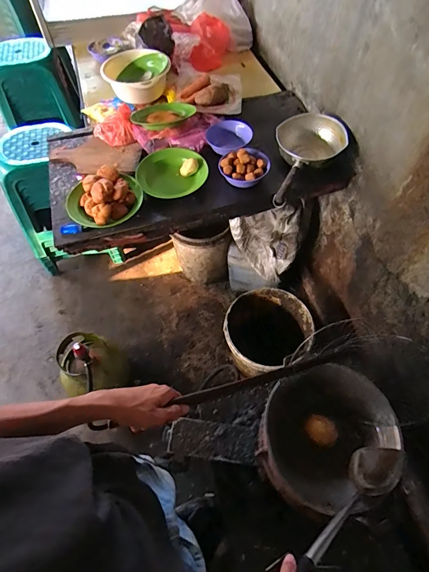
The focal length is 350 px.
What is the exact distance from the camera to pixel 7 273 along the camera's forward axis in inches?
72.12

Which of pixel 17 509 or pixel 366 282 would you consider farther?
pixel 366 282

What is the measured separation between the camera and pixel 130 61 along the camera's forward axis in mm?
1354

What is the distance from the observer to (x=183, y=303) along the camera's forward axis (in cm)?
172.6

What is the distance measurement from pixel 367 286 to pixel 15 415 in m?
1.05

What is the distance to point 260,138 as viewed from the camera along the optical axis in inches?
49.85

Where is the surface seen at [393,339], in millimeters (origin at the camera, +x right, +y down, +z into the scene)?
(546, 162, 1058)

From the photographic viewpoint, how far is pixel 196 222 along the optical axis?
106.8cm

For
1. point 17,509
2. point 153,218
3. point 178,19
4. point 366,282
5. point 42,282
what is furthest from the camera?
point 42,282

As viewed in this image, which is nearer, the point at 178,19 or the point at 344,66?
the point at 344,66

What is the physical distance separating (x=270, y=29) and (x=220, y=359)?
1389mm

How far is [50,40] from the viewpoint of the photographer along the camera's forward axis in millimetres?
1645

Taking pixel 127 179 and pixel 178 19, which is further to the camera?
pixel 178 19

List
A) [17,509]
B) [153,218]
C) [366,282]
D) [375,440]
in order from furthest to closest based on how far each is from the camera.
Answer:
[366,282] > [153,218] > [375,440] > [17,509]

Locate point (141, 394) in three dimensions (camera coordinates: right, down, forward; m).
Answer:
(-0.109, 0.162, 0.514)

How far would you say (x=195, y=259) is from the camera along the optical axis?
156.9 cm

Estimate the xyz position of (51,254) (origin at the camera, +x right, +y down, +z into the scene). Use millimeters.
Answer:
(-804, -156, 1706)

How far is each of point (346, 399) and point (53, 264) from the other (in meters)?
1.53

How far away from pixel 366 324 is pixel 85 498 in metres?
1.07

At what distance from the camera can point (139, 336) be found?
164.7 cm

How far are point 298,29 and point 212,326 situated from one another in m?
1.21

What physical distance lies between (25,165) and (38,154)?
70mm

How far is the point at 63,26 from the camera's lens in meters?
1.63
